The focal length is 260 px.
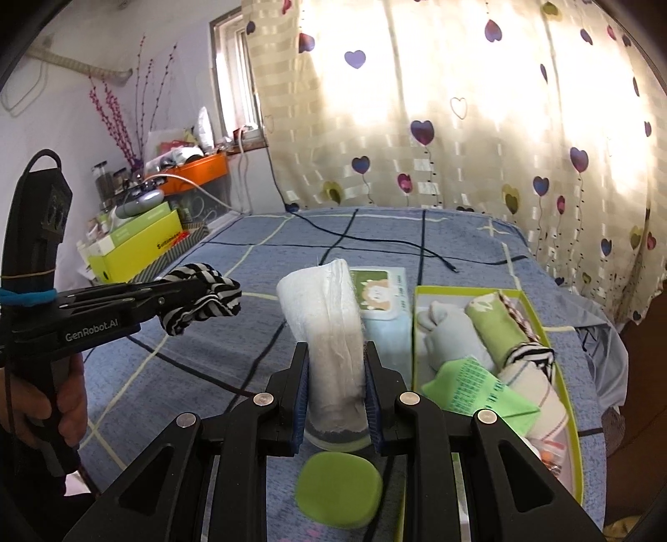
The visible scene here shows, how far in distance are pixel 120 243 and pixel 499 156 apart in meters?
0.926

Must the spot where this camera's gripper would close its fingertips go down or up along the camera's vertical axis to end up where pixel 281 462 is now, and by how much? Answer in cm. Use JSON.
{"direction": "down", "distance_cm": 11.7}

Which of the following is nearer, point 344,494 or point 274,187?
point 344,494

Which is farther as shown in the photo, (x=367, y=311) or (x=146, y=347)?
(x=146, y=347)

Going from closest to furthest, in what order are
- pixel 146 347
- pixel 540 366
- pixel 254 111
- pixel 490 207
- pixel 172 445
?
pixel 172 445
pixel 540 366
pixel 146 347
pixel 490 207
pixel 254 111

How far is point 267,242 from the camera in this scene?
21.60 inches

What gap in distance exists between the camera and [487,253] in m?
0.405

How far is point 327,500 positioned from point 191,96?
1.050 m

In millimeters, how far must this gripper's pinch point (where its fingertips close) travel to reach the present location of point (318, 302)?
28

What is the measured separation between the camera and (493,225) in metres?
0.478

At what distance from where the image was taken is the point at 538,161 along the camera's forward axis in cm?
38.5

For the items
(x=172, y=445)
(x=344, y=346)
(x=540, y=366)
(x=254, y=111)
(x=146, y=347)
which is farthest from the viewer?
(x=254, y=111)

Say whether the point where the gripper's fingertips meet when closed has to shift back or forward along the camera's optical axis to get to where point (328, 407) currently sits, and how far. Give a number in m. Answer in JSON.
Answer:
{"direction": "back", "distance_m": 0.030}

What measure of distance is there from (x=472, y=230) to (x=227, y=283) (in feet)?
1.565

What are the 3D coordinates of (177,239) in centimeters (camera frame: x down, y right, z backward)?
(-12.4, -43.9, -62.5)

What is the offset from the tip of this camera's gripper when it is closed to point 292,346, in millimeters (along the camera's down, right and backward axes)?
(38, -49, -165)

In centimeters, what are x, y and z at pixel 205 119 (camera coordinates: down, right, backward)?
(-54.7, -42.3, -64.7)

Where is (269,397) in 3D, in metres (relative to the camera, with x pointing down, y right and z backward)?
(0.039, -0.021, -0.079)

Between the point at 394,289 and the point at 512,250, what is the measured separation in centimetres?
29.6

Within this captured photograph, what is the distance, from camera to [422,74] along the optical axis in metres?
0.415

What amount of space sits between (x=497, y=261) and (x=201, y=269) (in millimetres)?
444

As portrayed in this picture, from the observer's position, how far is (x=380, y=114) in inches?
19.73

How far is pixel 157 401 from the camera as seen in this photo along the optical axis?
229mm

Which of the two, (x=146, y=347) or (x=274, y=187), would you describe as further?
(x=274, y=187)

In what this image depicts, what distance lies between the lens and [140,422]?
0.202 m

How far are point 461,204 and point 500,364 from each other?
47.6cm

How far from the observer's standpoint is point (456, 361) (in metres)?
0.188
